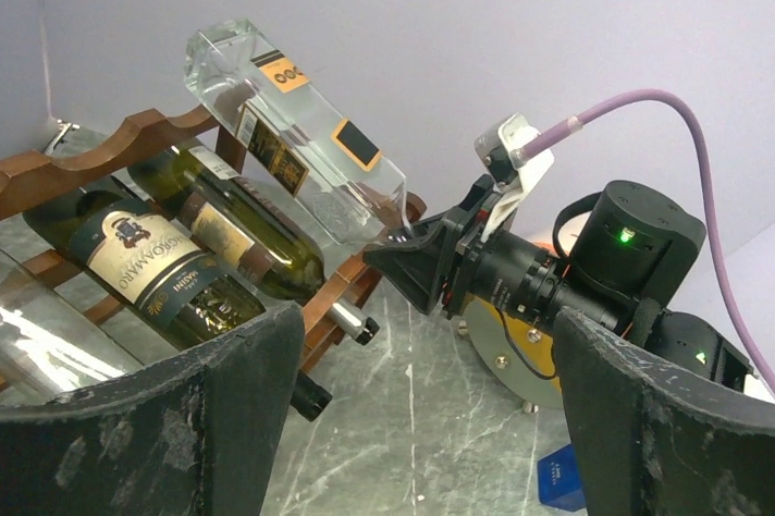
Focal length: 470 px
Question: Which sits nearest the claw tips: the wine bottle near x=186, y=177 or the wine rack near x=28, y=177? Answer in a sentence.
Answer: Pretty sure it's the wine rack.

